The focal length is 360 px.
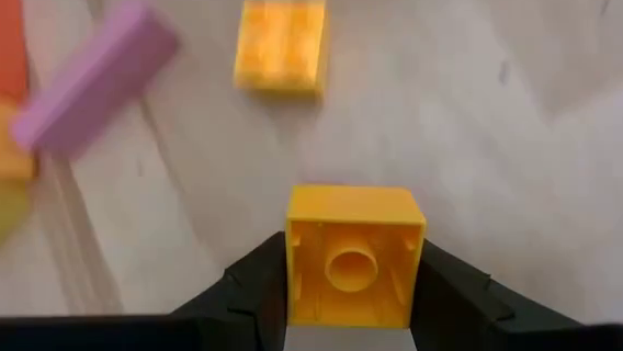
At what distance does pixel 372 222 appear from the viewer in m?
0.076

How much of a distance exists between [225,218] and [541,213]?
0.391 ft

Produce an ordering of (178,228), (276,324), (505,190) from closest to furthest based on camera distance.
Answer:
(276,324) < (505,190) < (178,228)

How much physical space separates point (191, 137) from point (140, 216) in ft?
0.135

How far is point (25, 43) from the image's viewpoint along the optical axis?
177 millimetres

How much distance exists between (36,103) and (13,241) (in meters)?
0.073

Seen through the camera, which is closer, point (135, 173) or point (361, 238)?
point (361, 238)

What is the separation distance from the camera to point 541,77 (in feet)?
0.420

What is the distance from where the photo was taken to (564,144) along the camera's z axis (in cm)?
12.4

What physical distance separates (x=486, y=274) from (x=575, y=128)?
0.274 ft

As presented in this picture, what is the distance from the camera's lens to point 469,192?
0.422 feet

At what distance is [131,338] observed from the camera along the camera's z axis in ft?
0.111

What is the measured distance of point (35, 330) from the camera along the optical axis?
0.110 feet

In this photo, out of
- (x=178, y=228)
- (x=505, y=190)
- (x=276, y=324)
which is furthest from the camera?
(x=178, y=228)

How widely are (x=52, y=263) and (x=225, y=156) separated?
9.7cm

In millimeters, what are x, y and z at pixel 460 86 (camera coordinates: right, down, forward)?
(56, -34, 134)

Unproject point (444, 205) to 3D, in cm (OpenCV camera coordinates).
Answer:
(4.9, 1.1, 13.0)

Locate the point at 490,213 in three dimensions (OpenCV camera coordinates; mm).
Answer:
(65, 14, 126)

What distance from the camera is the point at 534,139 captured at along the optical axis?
0.414 feet

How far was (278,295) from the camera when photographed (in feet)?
0.238

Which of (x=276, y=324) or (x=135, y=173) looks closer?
(x=276, y=324)

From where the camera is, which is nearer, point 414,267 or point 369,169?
point 414,267

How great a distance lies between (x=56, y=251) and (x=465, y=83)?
191 mm
